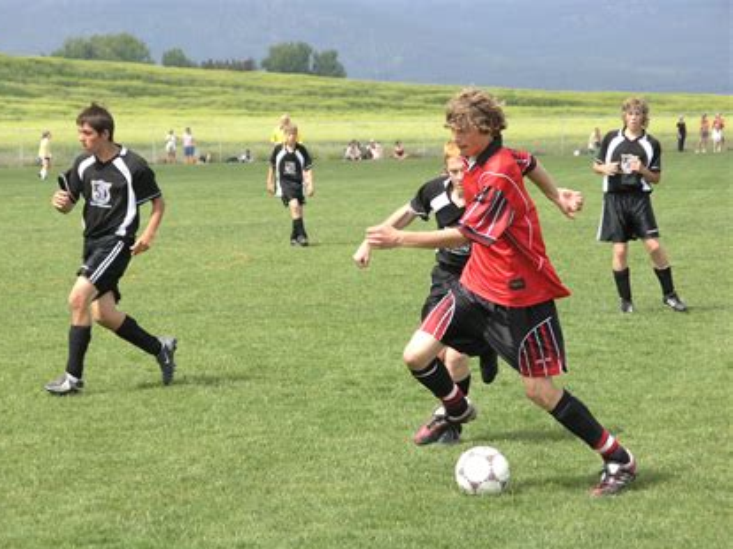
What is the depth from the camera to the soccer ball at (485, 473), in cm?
739.5
